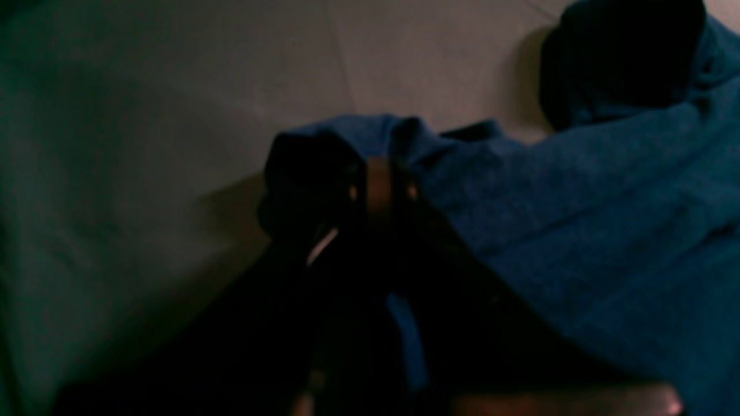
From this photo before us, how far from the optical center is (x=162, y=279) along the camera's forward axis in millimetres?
121

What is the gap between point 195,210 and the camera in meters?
0.130

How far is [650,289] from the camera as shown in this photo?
0.120 m

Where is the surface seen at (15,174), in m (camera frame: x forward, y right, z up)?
(0.128, -0.151, 0.016)

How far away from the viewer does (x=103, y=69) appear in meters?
0.146

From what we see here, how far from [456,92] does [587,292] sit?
10.6 cm

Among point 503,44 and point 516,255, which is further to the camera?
point 503,44

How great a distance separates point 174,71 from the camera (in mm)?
149

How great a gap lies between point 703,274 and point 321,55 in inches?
7.56

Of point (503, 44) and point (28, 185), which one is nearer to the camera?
point (28, 185)

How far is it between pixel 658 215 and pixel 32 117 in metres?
0.273

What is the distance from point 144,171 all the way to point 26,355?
7.8 centimetres

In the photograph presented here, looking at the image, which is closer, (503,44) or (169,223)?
(169,223)

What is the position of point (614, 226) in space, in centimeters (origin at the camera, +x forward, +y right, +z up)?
(12.7, 9.7, -0.6)

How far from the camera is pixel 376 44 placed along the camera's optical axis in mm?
162

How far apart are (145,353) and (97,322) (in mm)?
22

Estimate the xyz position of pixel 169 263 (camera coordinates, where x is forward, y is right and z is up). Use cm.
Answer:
(12.3, -8.1, -2.1)

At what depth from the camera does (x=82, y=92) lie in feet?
0.465

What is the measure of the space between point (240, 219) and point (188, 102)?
64 millimetres

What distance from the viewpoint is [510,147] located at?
127mm

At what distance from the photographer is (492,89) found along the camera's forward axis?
0.159m
